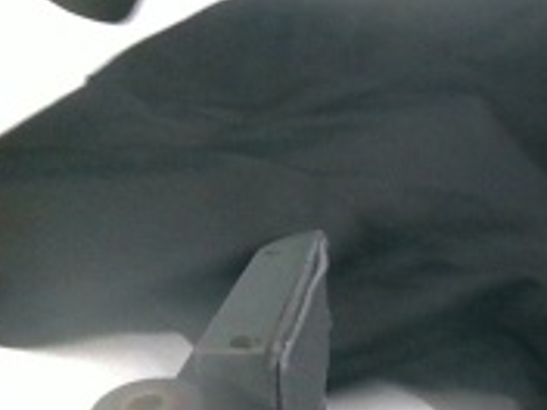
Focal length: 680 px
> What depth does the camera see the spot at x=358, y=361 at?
Maybe 13.7 centimetres.
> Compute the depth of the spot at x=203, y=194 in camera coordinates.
17.0 centimetres, roughly.
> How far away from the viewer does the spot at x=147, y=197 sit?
It's 17.4 centimetres away.
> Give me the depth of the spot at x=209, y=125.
About 18.4 centimetres.
